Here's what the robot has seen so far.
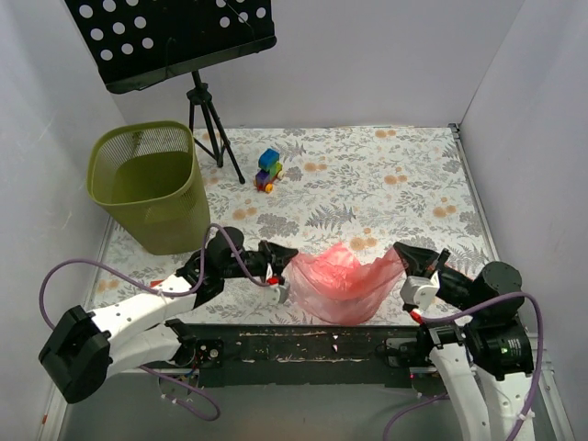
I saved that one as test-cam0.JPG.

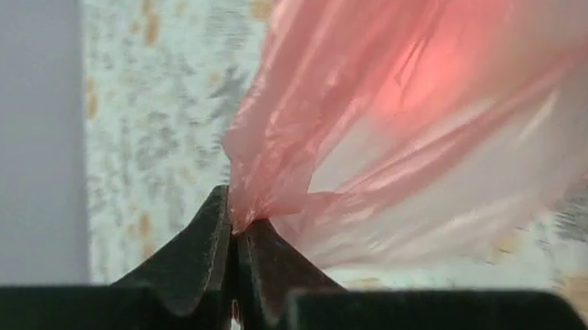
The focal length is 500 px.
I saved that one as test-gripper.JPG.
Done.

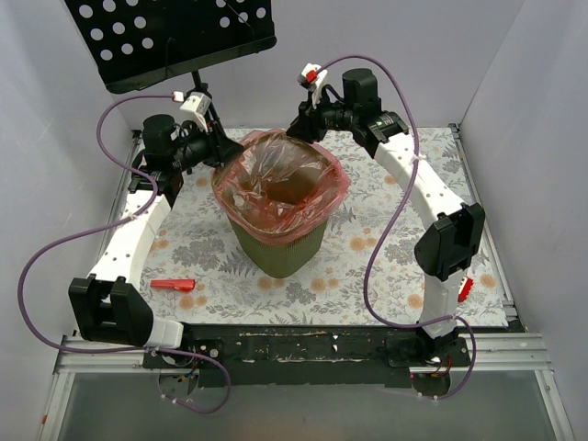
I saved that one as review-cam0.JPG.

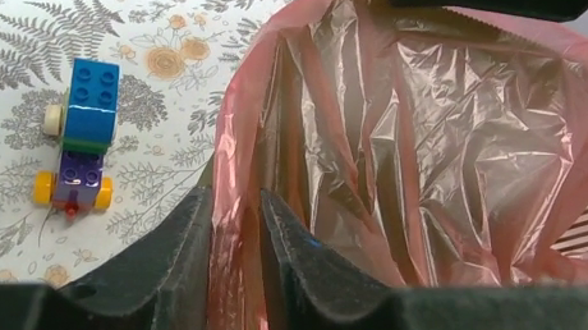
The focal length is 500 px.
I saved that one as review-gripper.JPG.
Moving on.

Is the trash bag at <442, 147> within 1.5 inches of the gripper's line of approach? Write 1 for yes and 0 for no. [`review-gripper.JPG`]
0
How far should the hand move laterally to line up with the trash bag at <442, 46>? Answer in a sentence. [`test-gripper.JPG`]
Measured sideways from the fingers, the position of the trash bag at <442, 46> is 4.0 inches right.
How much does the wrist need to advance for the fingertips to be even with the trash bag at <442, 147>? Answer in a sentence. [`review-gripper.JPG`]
The axial distance from the jaws to the trash bag at <442, 147> is 1.9 inches.
